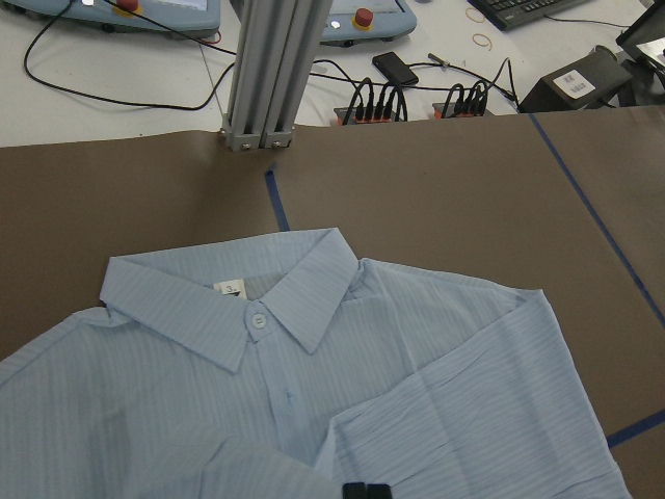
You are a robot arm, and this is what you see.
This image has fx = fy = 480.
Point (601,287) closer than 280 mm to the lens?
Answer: No.
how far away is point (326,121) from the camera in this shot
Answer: Point (326,121) sits about 699 mm away.
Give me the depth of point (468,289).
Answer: Looks like 488 mm.
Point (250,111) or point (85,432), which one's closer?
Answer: point (85,432)
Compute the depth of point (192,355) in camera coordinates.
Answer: Maybe 377 mm.
